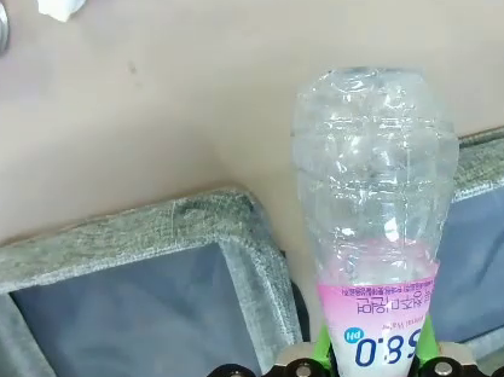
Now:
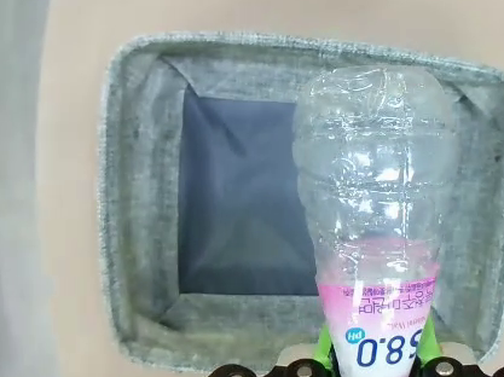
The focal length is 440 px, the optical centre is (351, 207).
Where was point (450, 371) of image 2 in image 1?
on the gripper
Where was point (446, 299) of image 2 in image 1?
out of view
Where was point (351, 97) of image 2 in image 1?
moved
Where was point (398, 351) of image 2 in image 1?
moved
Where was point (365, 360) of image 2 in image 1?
moved
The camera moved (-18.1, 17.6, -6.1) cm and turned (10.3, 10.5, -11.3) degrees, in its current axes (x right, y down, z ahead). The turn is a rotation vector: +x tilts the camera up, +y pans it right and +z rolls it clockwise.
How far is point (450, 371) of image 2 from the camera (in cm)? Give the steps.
In image 1: it moves with the camera, so can't triangulate
Estimated depth ~ 10.8 cm
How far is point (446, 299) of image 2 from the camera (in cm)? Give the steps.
In image 1: out of view, so can't triangulate
Estimated depth ~ 36.5 cm
